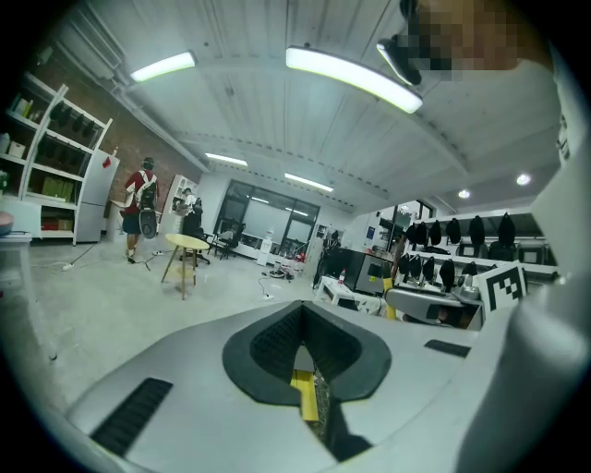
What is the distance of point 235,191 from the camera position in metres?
4.63

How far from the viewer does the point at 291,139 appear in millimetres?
2299

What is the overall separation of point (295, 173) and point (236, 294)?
128.35 inches

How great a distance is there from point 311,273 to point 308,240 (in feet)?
3.88

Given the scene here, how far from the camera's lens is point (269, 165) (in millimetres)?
3648

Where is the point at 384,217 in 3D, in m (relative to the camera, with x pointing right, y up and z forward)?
(3.653, 0.717, 5.301)

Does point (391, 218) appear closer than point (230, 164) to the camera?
No

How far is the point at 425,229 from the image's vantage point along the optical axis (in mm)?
1355

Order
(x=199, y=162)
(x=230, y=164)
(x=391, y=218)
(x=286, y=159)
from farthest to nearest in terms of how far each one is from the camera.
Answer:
(x=391, y=218) > (x=230, y=164) > (x=199, y=162) > (x=286, y=159)

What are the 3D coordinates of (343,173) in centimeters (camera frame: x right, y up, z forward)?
(104.4, 139.1, 292.1)

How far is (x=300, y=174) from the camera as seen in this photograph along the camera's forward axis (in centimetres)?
362.1

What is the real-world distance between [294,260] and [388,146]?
384.0cm

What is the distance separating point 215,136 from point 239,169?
6.022 ft

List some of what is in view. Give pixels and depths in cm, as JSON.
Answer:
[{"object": "round yellow side table", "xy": [186, 242], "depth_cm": 150.4}]

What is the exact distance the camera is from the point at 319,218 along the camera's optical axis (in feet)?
15.60

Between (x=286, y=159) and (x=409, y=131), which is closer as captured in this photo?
(x=409, y=131)

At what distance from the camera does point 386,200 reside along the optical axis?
10.395 ft

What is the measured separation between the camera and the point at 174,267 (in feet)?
5.21
